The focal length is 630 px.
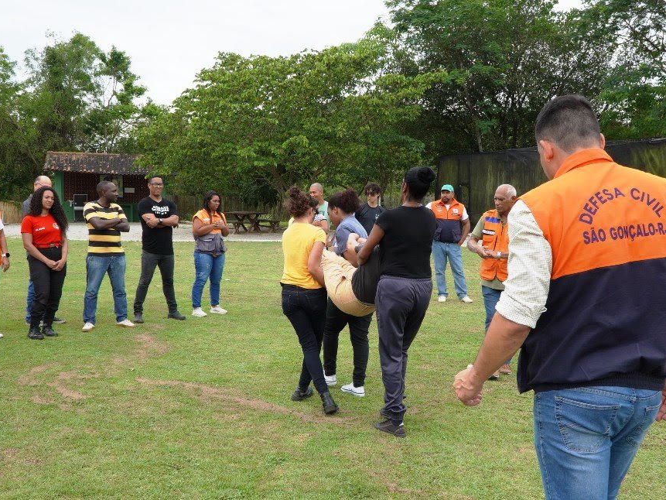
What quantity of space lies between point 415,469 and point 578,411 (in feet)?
7.07

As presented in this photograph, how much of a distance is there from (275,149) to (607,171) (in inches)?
896

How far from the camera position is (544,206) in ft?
6.55

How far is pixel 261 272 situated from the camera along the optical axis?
46.4 feet

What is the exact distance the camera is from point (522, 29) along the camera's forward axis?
29.7m

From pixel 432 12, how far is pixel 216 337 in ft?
84.9

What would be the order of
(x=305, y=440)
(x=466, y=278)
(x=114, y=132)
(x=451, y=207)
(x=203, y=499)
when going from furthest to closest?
(x=114, y=132) → (x=466, y=278) → (x=451, y=207) → (x=305, y=440) → (x=203, y=499)

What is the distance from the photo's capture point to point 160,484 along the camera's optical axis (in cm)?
368

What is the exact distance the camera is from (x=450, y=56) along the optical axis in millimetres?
30477

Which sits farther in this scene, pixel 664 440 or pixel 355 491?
pixel 664 440

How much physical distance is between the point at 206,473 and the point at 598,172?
2.92 metres

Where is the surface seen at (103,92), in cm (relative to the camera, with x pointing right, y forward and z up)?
(-1706, 4683, 1169)

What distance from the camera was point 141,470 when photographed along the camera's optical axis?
3.87 meters

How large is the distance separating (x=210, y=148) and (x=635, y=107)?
1831 centimetres

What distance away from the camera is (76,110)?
44474 millimetres

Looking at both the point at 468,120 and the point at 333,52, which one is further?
the point at 468,120

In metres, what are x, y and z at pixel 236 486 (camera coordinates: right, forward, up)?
(-0.57, 3.68, -1.38)

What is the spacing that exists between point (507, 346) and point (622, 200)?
60cm

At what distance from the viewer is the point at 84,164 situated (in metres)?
36.5

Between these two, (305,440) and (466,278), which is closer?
(305,440)

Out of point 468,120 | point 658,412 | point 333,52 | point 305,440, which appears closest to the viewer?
point 658,412

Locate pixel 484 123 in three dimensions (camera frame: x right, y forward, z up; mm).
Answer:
(7161, 29486, 5972)

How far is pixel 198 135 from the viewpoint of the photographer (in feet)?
82.6
